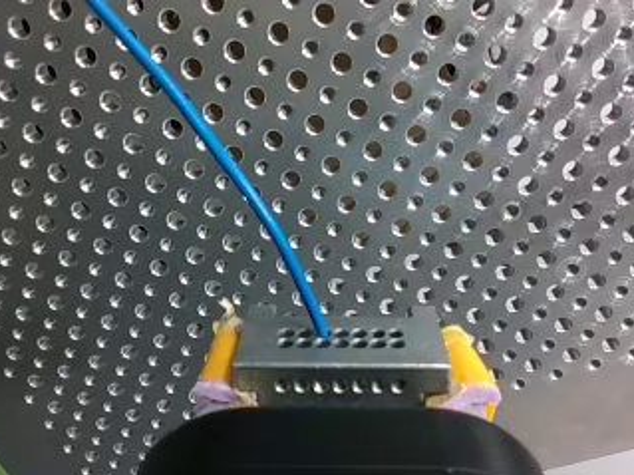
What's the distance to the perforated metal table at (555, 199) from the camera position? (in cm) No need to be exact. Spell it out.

Twenty-eight centimetres.

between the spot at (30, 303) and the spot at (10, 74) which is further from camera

The spot at (30, 303).

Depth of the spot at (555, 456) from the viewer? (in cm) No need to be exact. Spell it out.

Thirty-four centimetres.

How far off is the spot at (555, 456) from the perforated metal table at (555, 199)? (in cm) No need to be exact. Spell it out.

Sixteen centimetres.

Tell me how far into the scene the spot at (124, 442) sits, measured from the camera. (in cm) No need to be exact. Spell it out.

Thirty-five centimetres.

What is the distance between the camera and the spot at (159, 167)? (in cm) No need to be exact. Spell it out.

Twenty-eight centimetres.

